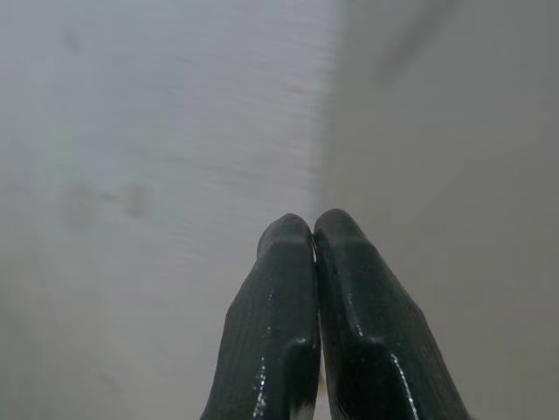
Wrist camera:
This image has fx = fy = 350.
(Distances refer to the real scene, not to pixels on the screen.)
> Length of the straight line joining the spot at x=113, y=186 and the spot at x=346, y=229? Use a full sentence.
distance from the spot at x=113, y=186 to the spot at x=346, y=229 is roughly 20.5 centimeters
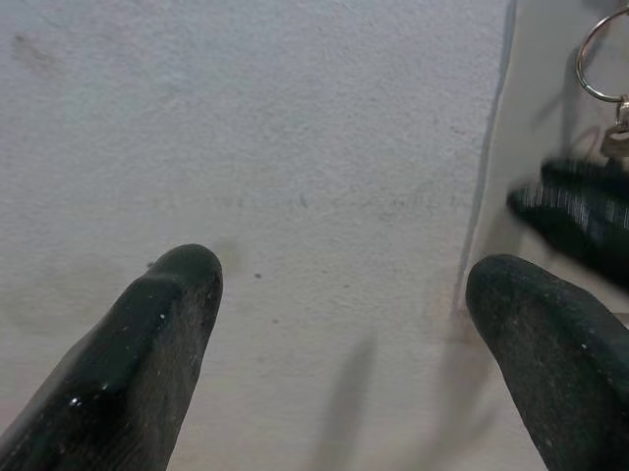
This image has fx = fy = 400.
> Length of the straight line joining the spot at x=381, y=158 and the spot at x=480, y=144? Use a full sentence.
distance from the spot at x=381, y=158 to the spot at x=480, y=144 is roughly 5.0 centimeters
